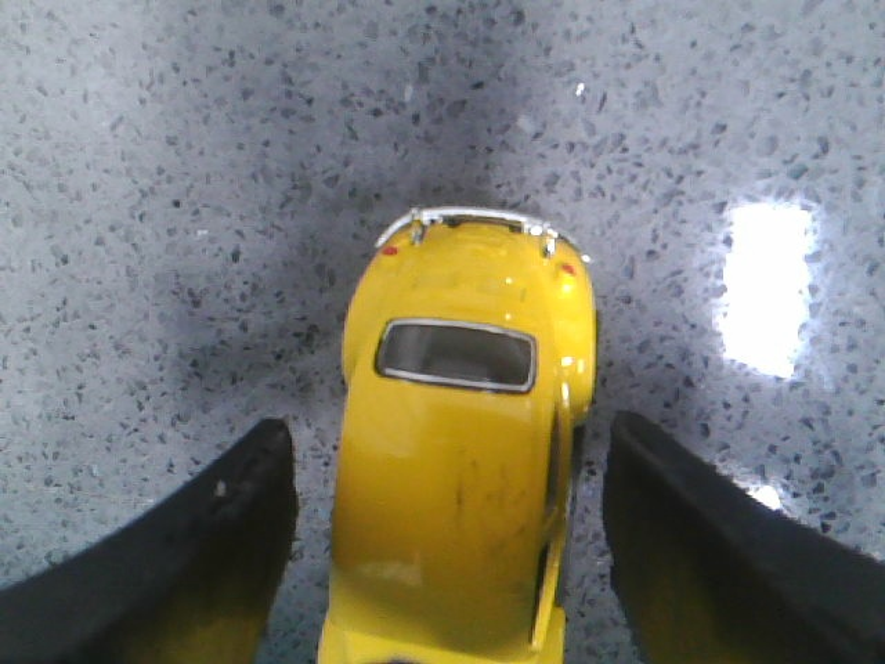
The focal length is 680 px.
**What translation of the gripper, in its own frame, lands the fingertips on the yellow beetle @ (468, 360)?**
0.4 centimetres to the right; 2.9 centimetres up; 0.6 centimetres back.

